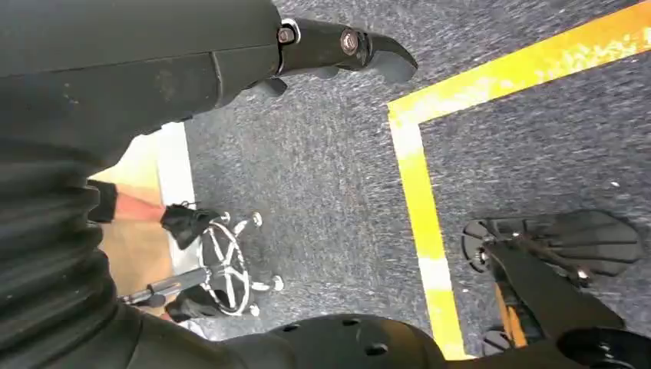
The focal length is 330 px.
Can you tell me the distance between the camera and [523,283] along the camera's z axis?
38.5 cm

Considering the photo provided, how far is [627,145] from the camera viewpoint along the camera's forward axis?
54.7cm

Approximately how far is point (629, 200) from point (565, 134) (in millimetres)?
146

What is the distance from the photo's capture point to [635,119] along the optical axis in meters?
0.54

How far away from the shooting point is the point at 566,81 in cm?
59.3

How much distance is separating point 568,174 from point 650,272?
196 millimetres

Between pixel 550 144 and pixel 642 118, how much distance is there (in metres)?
0.13

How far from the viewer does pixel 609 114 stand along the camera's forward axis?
0.56 metres

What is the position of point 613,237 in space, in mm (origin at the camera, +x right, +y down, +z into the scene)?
(492, 88, 560)

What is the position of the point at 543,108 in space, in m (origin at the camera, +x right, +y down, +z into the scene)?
(0.412, -0.146, 0.622)

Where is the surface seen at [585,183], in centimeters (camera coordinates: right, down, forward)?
(46.6, -0.5, 58.9)

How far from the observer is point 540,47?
0.61 metres

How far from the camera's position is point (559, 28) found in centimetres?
59.2

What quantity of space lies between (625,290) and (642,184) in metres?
0.18

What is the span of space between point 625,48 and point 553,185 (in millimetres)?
246

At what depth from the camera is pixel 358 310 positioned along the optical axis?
989 mm

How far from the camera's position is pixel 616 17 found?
54.1 centimetres

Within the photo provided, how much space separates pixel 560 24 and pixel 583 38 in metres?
0.05
